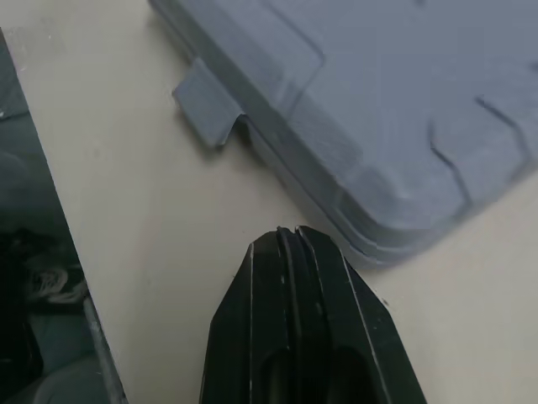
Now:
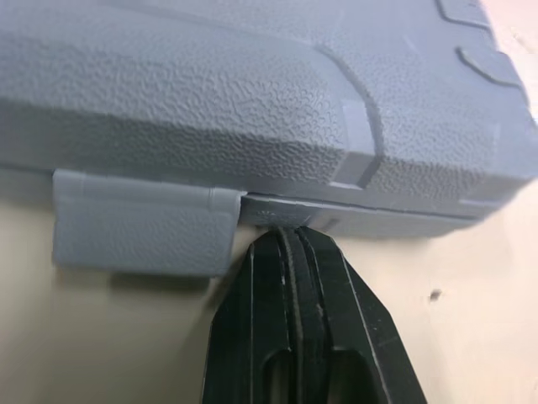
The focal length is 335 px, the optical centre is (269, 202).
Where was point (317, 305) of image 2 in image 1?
on the gripper
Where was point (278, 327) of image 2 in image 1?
on the gripper
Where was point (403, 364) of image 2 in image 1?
on the gripper
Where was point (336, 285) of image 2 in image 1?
on the gripper
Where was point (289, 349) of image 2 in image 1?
on the gripper
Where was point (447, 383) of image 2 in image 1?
out of view
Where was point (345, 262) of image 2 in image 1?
on the gripper
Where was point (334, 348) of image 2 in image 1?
on the gripper
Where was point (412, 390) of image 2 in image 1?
on the gripper
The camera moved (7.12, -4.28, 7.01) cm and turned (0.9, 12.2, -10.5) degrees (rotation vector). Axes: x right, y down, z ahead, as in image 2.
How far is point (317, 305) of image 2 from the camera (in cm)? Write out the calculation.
In image 1: it moves with the camera, so can't triangulate
Estimated depth ~ 6.2 cm
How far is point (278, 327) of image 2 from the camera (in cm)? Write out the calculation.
In image 1: it moves with the camera, so can't triangulate
Estimated depth ~ 5.8 cm
